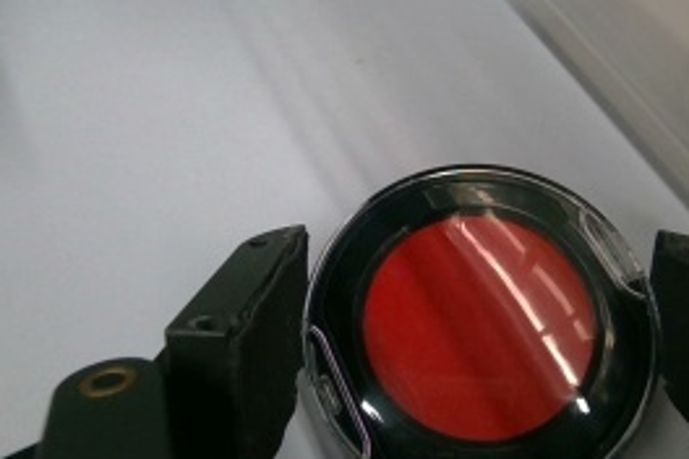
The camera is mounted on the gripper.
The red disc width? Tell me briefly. About 35 millimetres, judging by the image.
